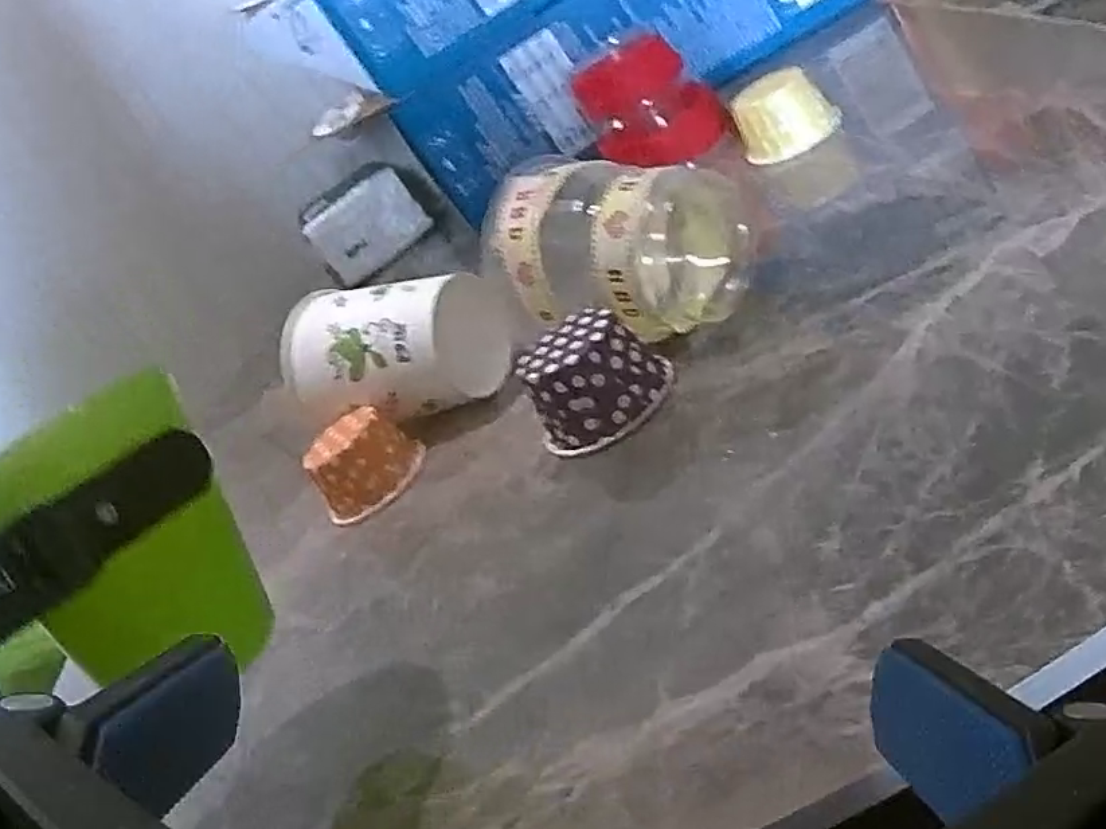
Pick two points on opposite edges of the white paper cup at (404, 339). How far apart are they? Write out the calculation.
Physical size ~ 5.3 cm
Endpoints: (396, 281), (415, 415)
Size in pixels = sqrt((415 - 396)**2 + (415 - 281)**2) = 135 px
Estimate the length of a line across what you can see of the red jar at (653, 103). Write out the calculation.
Physical size ~ 5.7 cm
Endpoints: (597, 136), (695, 80)
Size in pixels = sqrt((695 - 597)**2 + (136 - 80)**2) = 113 px
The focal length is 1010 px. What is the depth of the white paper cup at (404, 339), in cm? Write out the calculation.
Depth = focal length * physical size / size in pixels = 1010 * 5.3 / 135 = 39.7 cm
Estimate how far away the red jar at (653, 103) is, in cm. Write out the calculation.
Depth = focal length * physical size / size in pixels = 1010 * 5.7 / 113 = 50.9 cm
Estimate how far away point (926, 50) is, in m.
0.43
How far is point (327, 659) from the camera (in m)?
0.31
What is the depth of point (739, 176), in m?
0.43
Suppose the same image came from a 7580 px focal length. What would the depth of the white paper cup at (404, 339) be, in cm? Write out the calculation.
Depth = focal length * physical size / size in pixels = 7580 * 5.3 / 135 = 297.6 cm
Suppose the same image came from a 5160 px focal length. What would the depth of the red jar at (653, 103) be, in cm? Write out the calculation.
Depth = focal length * physical size / size in pixels = 5160 * 5.7 / 113 = 260.3 cm
